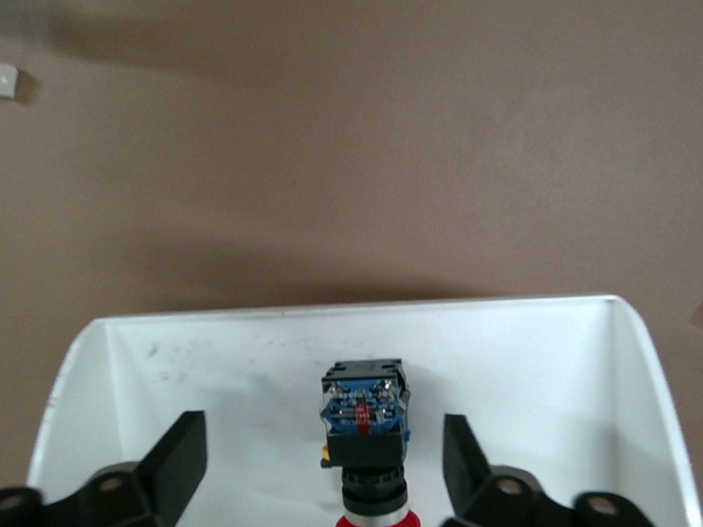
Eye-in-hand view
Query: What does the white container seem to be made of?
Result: Smooth plastic
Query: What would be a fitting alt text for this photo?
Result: Open black gripper jaws around an emergency-stop-style switch in a white bin
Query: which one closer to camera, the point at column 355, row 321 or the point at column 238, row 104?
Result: the point at column 355, row 321
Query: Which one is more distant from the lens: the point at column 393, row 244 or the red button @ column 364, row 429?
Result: the point at column 393, row 244
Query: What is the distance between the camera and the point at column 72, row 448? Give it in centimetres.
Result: approximately 22.7 cm
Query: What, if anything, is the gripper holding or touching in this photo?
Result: The gripper doesn't appear to be holding anything; its jaws are open on either side of an object.
